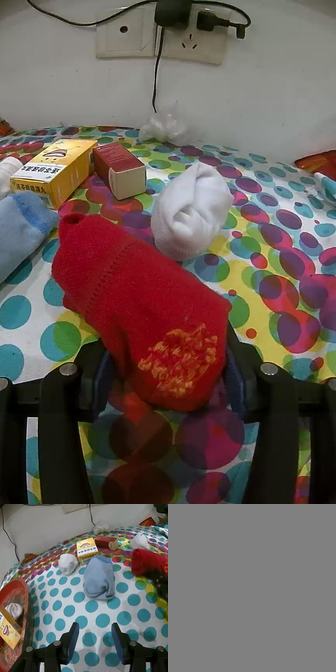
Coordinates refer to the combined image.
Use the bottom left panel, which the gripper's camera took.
Q: Can you see whether the blue sock seen at (99, 580) or the white sock seen at (14, 609) is farther from the camera?
A: That's the white sock.
Q: Which one is deeper in the image, the red sock seen at (148, 562) or the spot at (122, 522)?
A: The more distant is the spot at (122, 522).
Q: Say the depth of the red tray seen at (18, 583). Measure in centimeters. Round it.
A: Around 27 cm.
Q: what's the real distance the white sock seen at (14, 609) to the red sock seen at (148, 562)
Measure in centimeters. Round it.
A: About 32 cm.
Q: Where along the depth axis is the spot at (37, 592), counting from the camera, in centimeters? Round it.
A: Depth: 24 cm.
Q: Say how much deeper the spot at (47, 563) sits than the spot at (79, 614). Measure in centimeters. Round it.
A: Approximately 14 cm.
Q: I'd like the distance from the camera to the spot at (117, 525). Measure in centimeters. Round it.
A: Close to 33 cm.
Q: Let me know whether the spot at (137, 611) is farther from the camera than 24 cm.
A: No
